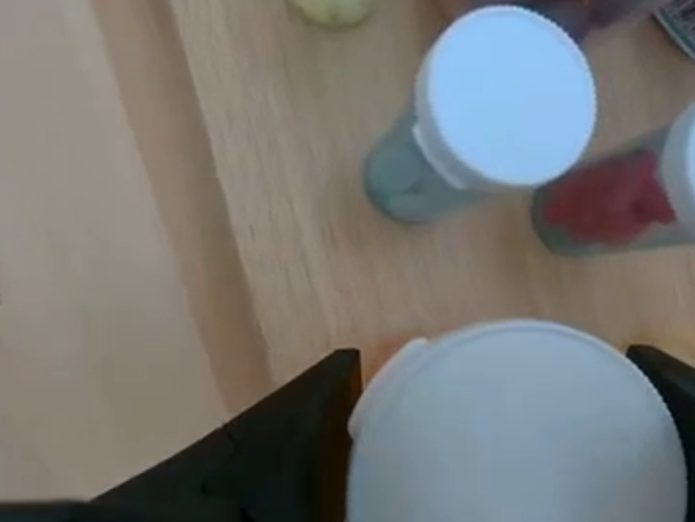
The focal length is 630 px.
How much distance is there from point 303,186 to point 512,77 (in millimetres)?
67

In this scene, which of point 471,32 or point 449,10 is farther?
point 449,10

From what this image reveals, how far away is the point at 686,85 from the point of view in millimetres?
160

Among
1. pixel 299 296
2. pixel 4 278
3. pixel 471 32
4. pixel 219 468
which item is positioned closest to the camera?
pixel 219 468

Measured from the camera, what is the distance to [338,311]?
0.145 meters

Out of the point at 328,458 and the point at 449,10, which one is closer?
the point at 328,458

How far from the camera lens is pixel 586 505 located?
7.7 cm

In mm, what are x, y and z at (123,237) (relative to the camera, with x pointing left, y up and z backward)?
(60, 6, -184)

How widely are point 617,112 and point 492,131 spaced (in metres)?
0.088

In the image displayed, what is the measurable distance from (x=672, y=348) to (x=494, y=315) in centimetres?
5.0

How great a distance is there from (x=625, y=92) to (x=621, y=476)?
114 mm

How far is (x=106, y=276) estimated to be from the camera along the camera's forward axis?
7.17 inches

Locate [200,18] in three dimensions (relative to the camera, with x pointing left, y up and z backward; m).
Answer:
(0.032, 0.053, -0.145)

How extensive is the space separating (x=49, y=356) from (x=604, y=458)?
0.150m

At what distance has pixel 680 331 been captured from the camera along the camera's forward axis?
15.7 centimetres

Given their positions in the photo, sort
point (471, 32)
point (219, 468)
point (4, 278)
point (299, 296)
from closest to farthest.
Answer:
point (219, 468) < point (471, 32) < point (299, 296) < point (4, 278)

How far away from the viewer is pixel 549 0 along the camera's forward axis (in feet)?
0.365

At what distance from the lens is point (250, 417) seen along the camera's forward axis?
79 millimetres

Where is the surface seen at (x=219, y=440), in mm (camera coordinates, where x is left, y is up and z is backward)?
(14, -20, -73)

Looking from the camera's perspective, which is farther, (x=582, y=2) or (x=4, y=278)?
(x=4, y=278)

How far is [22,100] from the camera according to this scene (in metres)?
0.182

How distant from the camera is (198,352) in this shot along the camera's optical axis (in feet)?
0.605
